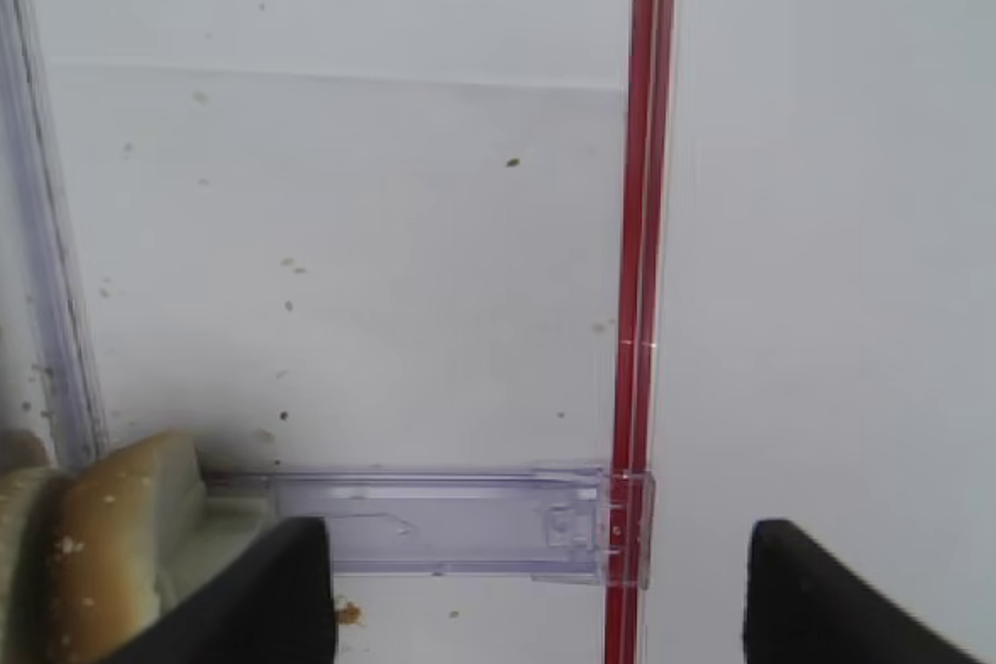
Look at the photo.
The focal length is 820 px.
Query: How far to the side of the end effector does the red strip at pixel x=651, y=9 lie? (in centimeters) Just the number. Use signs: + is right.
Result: 2.9
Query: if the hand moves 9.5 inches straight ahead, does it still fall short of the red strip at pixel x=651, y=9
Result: no
